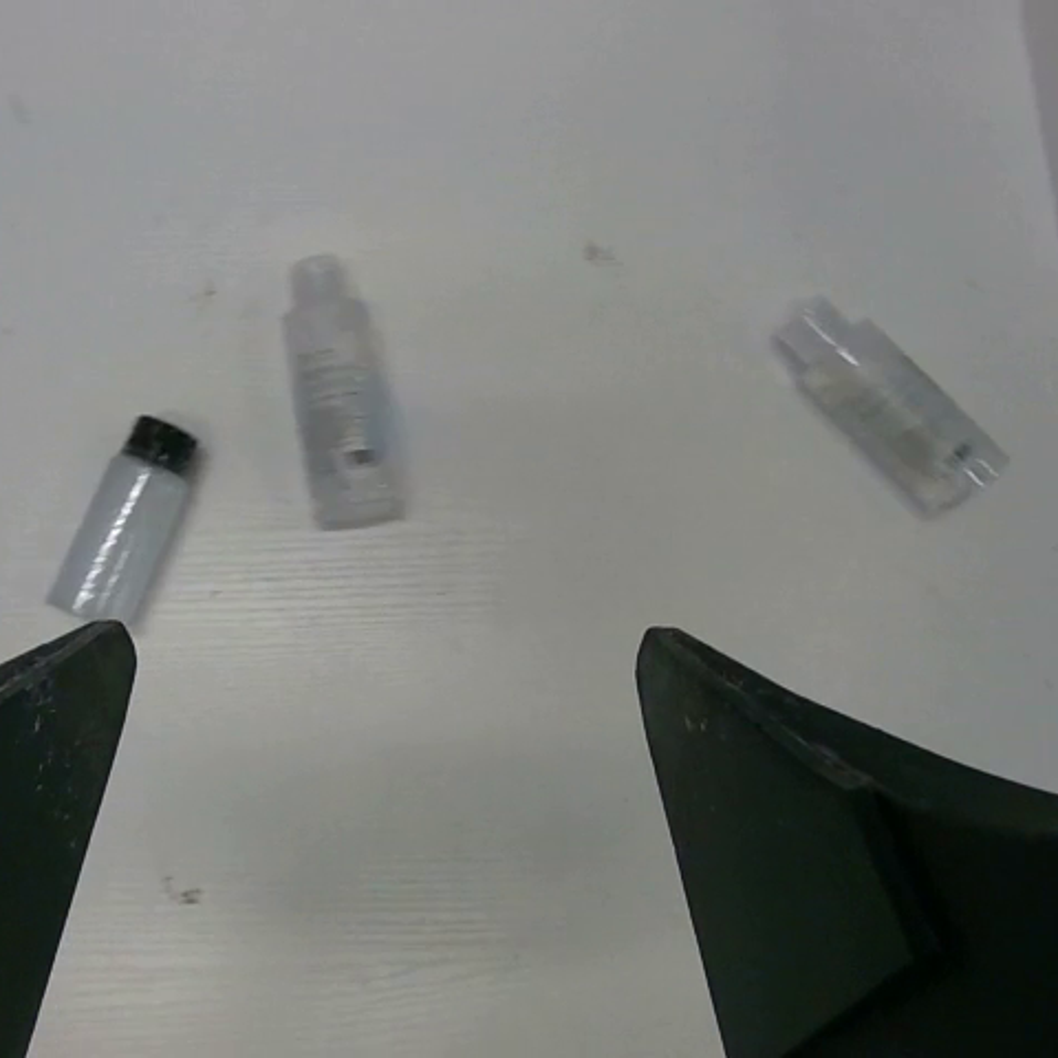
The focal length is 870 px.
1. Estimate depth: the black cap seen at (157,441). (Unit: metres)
0.37 m
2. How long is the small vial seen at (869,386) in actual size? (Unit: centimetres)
11 cm
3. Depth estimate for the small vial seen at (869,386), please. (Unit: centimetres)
39 cm
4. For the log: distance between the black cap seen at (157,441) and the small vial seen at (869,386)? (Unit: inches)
13 in
